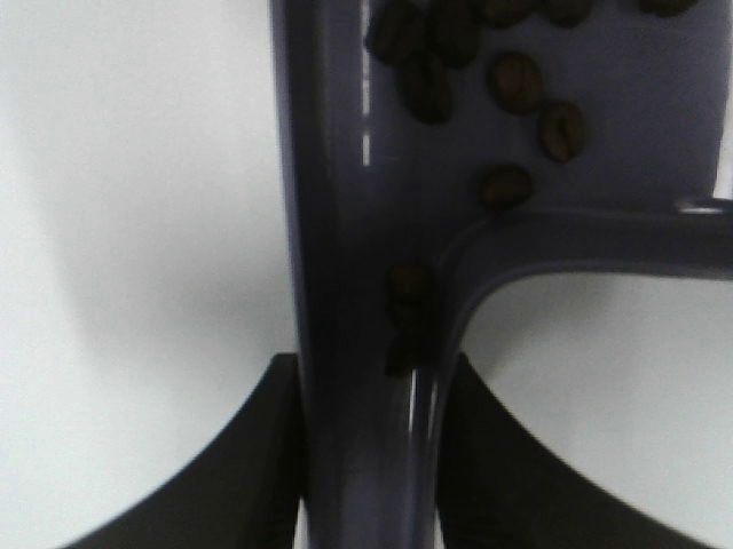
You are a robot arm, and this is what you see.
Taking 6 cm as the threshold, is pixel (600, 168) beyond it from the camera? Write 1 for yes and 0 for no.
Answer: 1
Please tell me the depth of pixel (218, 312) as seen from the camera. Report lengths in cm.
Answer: About 12.8 cm.
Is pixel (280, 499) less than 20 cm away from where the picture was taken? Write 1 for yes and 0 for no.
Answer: 1
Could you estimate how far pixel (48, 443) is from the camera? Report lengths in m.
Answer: About 0.150 m from the camera.
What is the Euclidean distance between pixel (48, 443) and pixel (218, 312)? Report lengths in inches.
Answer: That's roughly 2.6 in.
